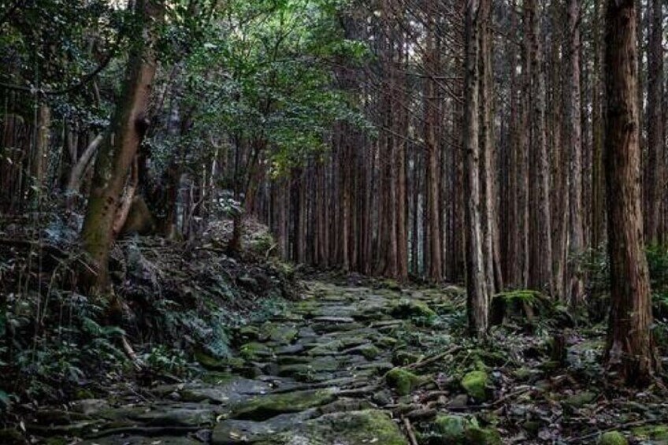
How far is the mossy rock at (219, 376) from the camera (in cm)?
685.9
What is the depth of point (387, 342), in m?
8.672
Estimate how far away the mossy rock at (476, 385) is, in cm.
557.0
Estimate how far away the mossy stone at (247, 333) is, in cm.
907.8
